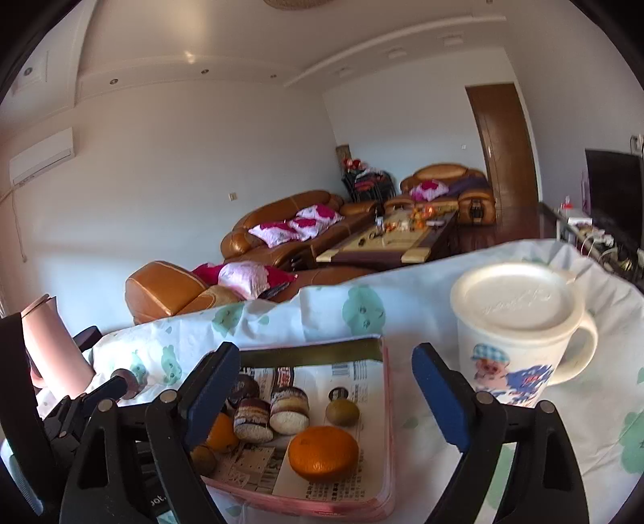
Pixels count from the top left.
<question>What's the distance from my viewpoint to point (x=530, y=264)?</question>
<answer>0.5 ft.</answer>
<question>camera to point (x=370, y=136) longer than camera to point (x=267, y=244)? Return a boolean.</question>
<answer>True</answer>
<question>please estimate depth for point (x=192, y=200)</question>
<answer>7.6 ft.</answer>
